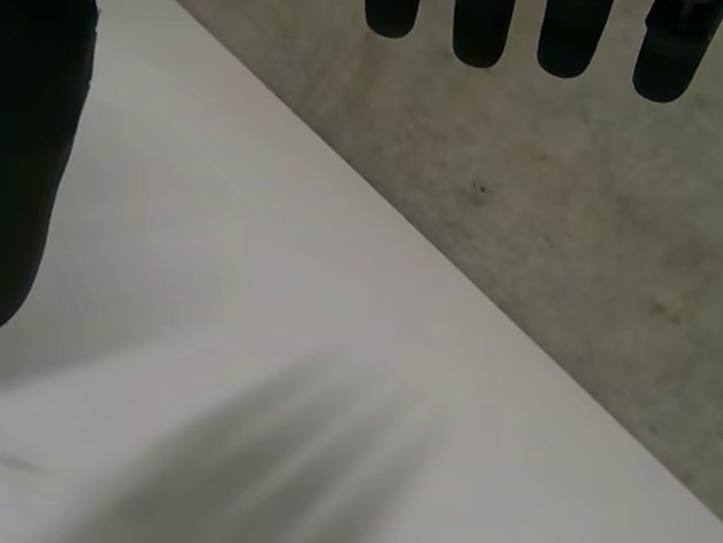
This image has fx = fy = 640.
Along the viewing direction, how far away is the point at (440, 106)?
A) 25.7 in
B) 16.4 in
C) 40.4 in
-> A
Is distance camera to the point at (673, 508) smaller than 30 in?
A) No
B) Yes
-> B
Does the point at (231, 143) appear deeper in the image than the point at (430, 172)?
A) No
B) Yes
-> A
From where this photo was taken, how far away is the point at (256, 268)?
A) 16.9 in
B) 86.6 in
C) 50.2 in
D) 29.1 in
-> A
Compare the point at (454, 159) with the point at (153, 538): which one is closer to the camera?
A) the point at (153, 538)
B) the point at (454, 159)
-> A
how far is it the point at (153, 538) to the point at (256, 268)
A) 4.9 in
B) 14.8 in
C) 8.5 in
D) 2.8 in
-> C
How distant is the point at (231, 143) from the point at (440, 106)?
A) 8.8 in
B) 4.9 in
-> A
